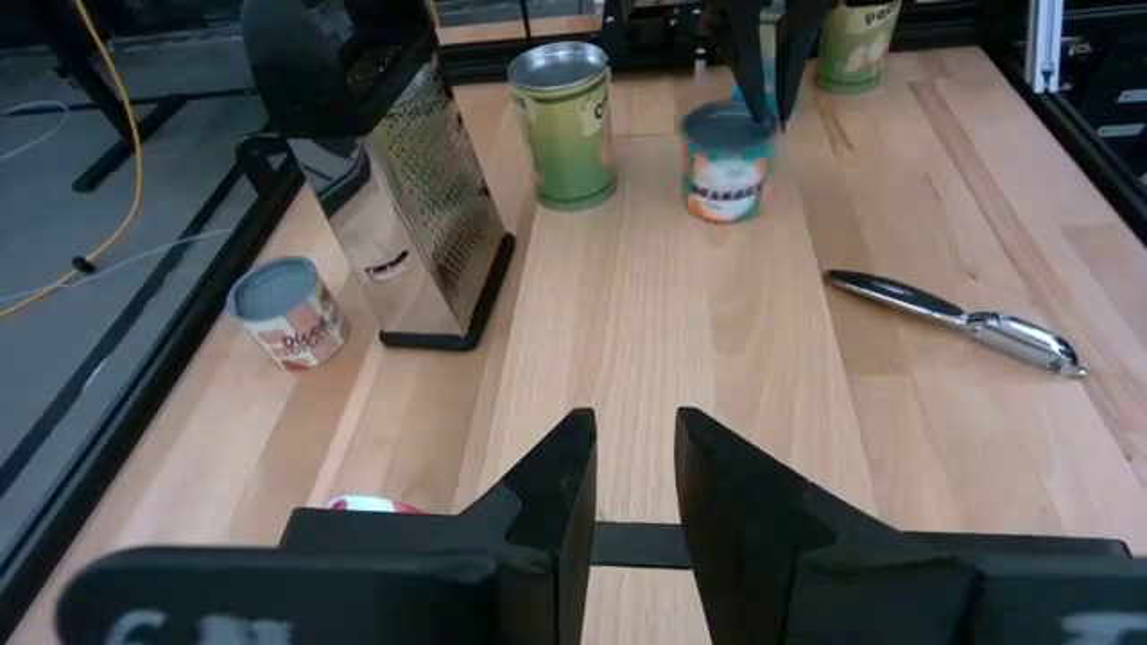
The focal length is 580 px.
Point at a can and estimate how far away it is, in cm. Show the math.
Pixel: (560, 74)
Endpoints: (553, 43), (581, 209)
Apparent size = sqrt((581 - 553)^2 + (209 - 43)^2) = 168 px
Actual size: about 11.8 cm
Depth = focal length * actual size / apparent size = 580 * 11.8 / 168 = 40.7 cm
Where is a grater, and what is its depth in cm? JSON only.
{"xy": [352, 86], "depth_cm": 28.8}
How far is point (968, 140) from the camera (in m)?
0.517
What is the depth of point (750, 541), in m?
0.069
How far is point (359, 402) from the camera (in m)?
0.404
